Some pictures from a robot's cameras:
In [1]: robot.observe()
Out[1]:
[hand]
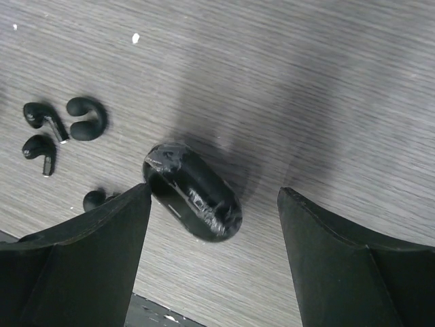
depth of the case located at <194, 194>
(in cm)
12.7

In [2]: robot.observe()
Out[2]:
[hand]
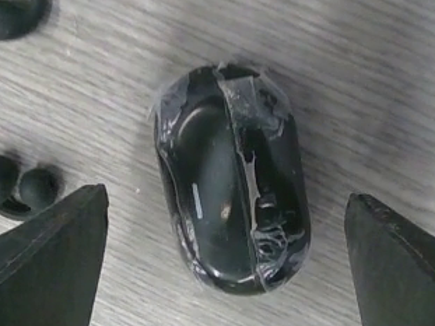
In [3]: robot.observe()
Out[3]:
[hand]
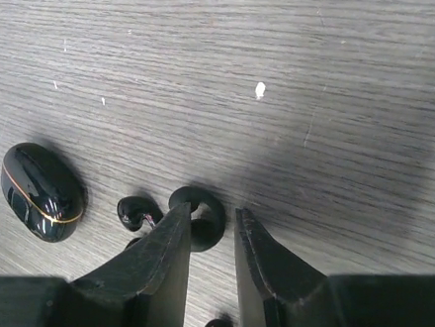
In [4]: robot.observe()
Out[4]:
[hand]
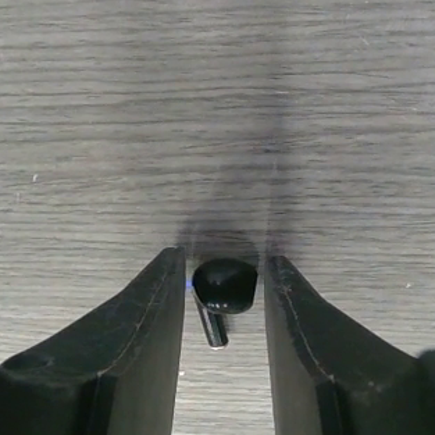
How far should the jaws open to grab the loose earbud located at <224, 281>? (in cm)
1.5

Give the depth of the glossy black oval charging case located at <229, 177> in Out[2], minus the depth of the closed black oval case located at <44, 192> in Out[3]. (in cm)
-6.8

